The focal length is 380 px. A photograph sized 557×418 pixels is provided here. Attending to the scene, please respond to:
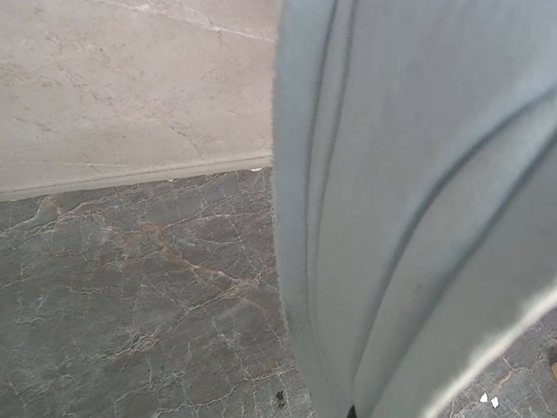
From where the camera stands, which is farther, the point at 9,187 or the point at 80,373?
the point at 9,187

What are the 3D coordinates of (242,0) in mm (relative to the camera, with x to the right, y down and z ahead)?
(-19, -126, 262)

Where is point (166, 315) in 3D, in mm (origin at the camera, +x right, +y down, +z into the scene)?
(-66, 64, 265)

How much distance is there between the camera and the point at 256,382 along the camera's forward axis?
235mm

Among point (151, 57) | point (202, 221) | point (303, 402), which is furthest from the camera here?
point (202, 221)

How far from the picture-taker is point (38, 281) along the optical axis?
0.934 feet

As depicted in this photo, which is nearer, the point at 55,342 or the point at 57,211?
the point at 55,342

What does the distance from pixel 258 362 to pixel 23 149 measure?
22.0 centimetres

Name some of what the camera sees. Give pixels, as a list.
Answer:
- pale blue-grey insole [481, 130]

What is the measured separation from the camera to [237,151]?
0.340 metres

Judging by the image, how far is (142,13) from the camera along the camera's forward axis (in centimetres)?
26.2

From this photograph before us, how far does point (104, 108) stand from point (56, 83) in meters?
0.028

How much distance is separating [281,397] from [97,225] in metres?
0.174

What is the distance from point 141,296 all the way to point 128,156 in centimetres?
11.0

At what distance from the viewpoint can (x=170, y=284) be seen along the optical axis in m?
0.277

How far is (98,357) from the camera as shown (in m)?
0.254

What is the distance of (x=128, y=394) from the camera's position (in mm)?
240

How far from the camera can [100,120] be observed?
313 mm
